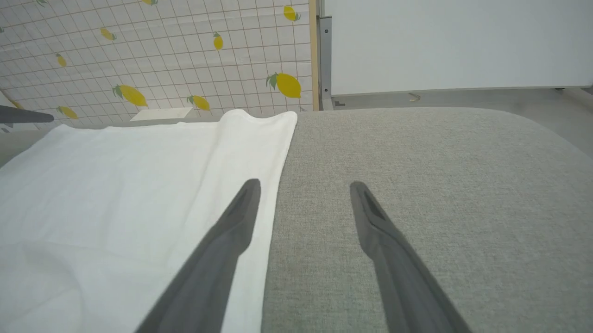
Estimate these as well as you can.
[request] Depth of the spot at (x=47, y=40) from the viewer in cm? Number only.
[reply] 72.5
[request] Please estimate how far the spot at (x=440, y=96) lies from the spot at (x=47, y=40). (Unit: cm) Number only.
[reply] 152.8
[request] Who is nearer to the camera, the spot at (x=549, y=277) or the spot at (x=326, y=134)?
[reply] spot at (x=549, y=277)
